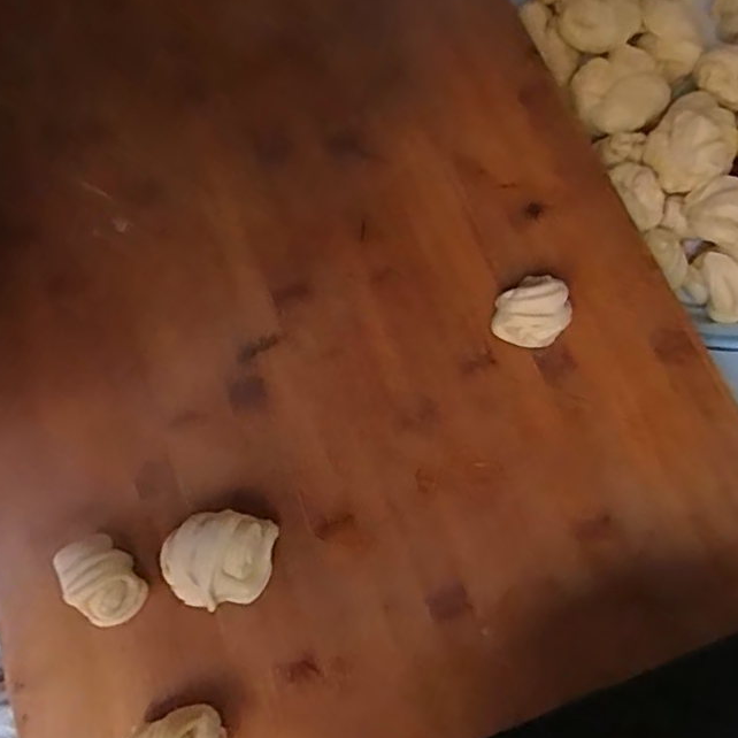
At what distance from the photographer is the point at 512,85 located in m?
0.418

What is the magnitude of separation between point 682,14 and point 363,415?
0.341 m

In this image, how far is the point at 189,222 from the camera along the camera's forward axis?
41.6 cm

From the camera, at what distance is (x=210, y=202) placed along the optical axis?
1.371 feet

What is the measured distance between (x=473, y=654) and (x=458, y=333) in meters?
0.170

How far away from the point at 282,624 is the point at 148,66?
375 mm

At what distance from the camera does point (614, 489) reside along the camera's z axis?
13.45 inches

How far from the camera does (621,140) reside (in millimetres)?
439

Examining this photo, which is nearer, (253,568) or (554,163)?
(253,568)

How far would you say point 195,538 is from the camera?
0.325m

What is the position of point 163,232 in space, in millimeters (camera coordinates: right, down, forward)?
(-123, -82, 416)

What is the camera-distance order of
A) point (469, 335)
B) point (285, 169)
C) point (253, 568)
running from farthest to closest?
point (285, 169), point (469, 335), point (253, 568)

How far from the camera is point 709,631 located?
311 mm

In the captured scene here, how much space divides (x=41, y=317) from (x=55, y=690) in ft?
0.682

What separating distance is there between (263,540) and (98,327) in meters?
0.169

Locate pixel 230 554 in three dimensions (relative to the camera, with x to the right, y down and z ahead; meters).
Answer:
(-0.065, 0.089, 0.321)

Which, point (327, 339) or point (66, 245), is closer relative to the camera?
point (327, 339)

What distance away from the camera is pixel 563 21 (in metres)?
0.446

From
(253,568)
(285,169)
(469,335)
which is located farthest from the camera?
(285,169)

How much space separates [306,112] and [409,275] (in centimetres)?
13.0

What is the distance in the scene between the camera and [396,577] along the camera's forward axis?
34.0cm

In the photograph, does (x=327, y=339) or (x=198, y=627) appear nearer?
(x=198, y=627)

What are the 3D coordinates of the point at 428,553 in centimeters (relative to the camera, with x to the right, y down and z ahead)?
(3.1, 9.6, 34.2)
